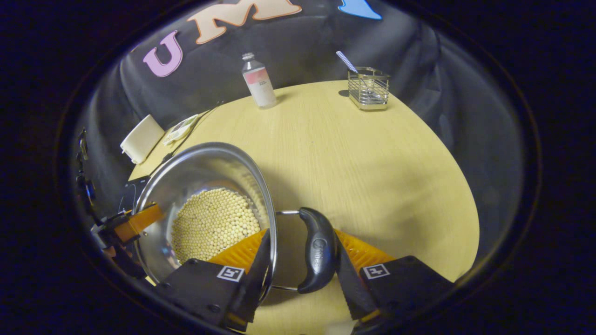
What depth would a depth sensor at the camera report for the surface at 308,77? The camera is 45.3 cm from the surface at 308,77.
Which is farther away in this picture, the surface at 240,124 or the surface at 334,186? It would be the surface at 240,124.
What margin of depth does the surface at 337,68 have over the surface at 213,189? 19.9 cm farther.
depth check: the surface at 192,188 beyond the surface at 344,120? No.
Checking: how far is the surface at 213,189 from the surface at 240,124? roughly 21.7 cm
